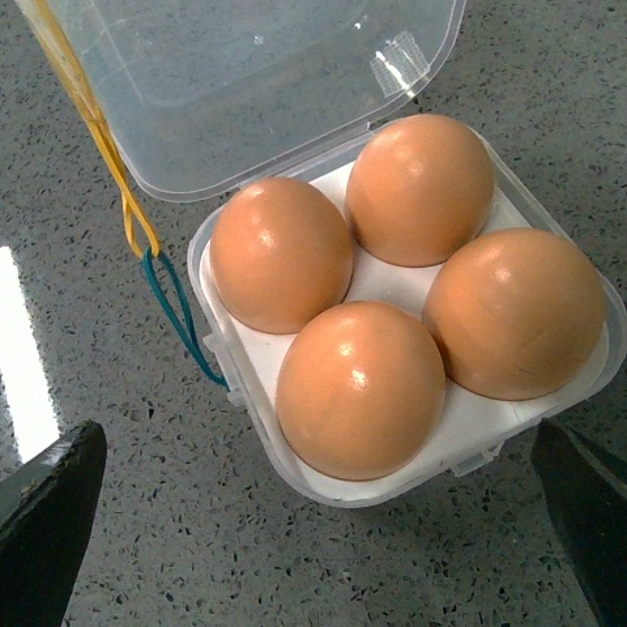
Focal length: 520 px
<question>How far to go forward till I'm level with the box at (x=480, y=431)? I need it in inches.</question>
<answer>It's 1.0 in.</answer>
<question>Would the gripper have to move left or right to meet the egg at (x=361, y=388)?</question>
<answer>That's right.</answer>
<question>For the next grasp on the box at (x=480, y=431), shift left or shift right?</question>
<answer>Going by the photo, right.</answer>
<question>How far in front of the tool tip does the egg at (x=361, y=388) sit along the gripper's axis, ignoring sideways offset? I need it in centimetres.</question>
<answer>1.9 cm ahead.</answer>
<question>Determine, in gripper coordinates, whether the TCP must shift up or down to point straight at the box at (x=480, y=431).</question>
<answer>It's down in the gripper's frame.</answer>
